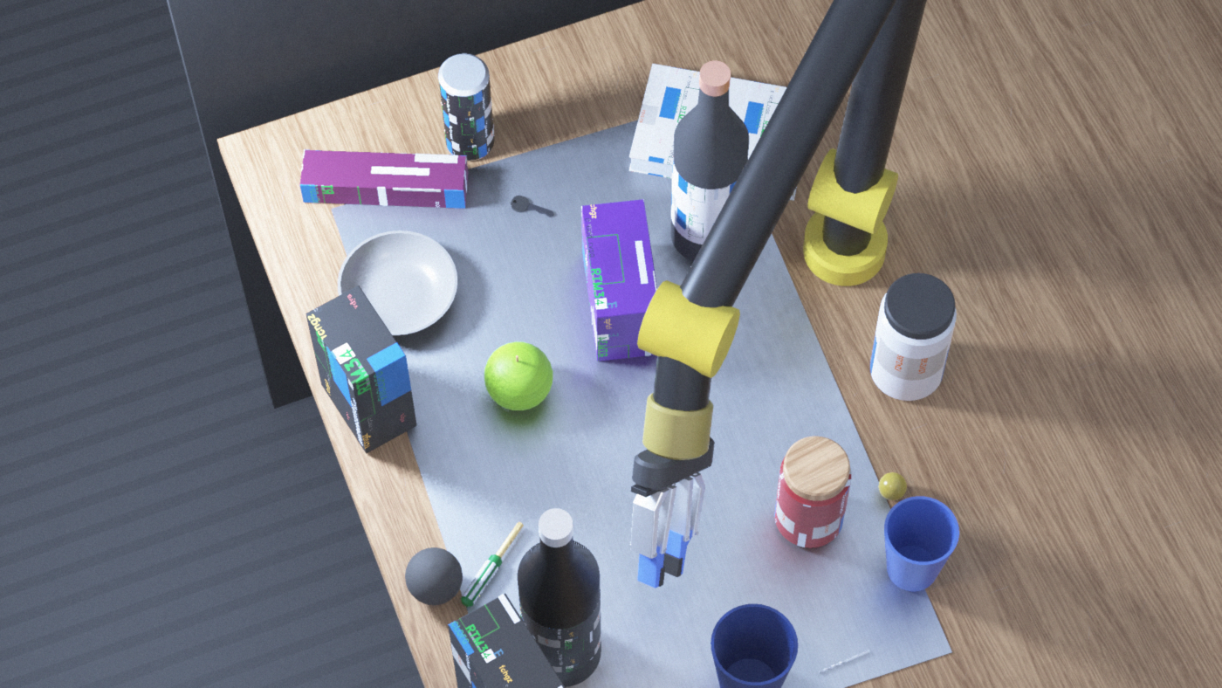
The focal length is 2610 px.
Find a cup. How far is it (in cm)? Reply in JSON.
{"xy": [918, 541], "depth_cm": 259.6}
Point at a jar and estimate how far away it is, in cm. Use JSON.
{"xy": [913, 336], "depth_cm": 256.7}
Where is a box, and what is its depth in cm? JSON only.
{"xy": [362, 368], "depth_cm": 253.1}
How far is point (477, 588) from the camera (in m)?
2.573
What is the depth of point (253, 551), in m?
3.387
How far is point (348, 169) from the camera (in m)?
2.778
